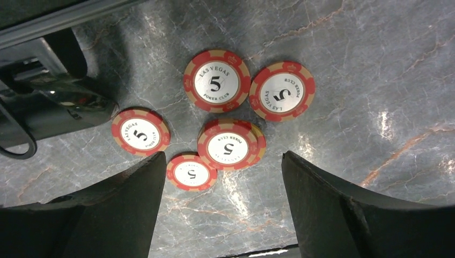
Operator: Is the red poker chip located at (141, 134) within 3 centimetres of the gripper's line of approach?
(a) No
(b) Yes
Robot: (a) No
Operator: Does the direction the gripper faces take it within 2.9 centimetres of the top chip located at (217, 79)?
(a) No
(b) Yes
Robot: (a) No
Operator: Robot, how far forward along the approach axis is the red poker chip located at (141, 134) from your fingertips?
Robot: 1.7 centimetres
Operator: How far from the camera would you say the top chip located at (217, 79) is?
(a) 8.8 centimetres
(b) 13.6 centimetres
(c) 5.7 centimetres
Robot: (b) 13.6 centimetres
